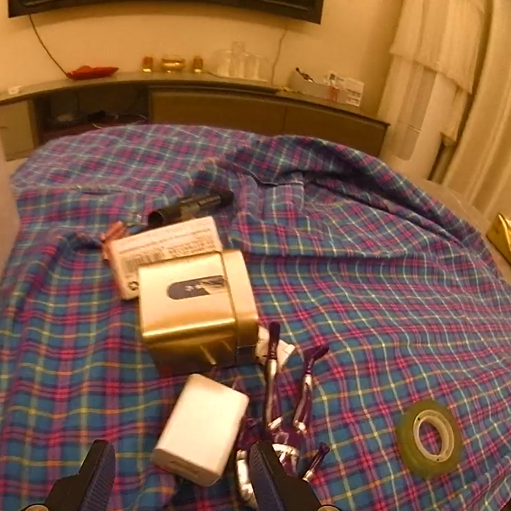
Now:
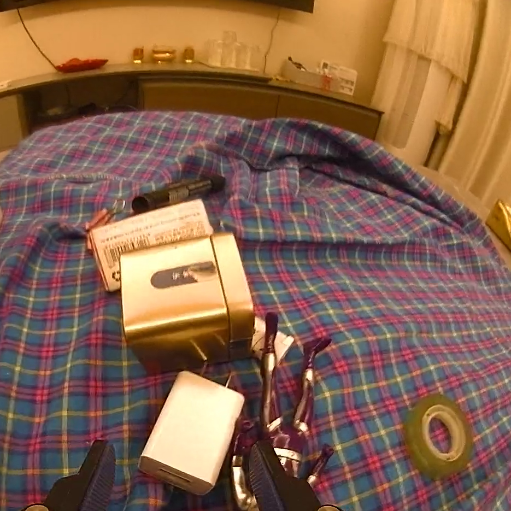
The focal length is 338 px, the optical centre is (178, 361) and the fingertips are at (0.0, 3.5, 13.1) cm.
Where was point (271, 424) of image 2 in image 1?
[273, 422]
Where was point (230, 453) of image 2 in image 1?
[235, 449]
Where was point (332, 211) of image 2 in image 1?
[334, 225]
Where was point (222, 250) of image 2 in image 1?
[231, 265]
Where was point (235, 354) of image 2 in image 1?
[241, 359]
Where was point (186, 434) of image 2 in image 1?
[195, 430]
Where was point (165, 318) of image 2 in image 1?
[179, 326]
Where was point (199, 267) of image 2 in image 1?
[210, 280]
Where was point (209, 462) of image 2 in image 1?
[216, 455]
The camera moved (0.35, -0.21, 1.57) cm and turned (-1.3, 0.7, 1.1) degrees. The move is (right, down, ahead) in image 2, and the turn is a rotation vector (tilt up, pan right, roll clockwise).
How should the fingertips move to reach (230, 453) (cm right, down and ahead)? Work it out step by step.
Match in image 1: (235, 449)
Lens distortion: too large to triangulate
Depth ~ 13.7 cm
Right of the camera ~ 2.2 cm
Down from the camera ~ 3.9 cm
From the fingertips = (right, down, depth) - fingertips = (2.2, 3.9, 13.7) - (0.0, 3.5, 13.1) = (2.2, 0.4, 0.6) cm
Between the fingers? maybe
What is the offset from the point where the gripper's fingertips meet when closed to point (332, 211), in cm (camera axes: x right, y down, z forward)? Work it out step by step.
Match in image 1: (334, 225)
Lens distortion: too large to triangulate
Depth ~ 27.3 cm
Right of the camera ~ 14.5 cm
Down from the camera ~ -14.2 cm
From the fingertips = (right, down, depth) - fingertips = (14.5, -14.2, 27.3) - (0.0, 3.5, 13.1) = (14.5, -17.7, 14.2) cm
Between the fingers? no
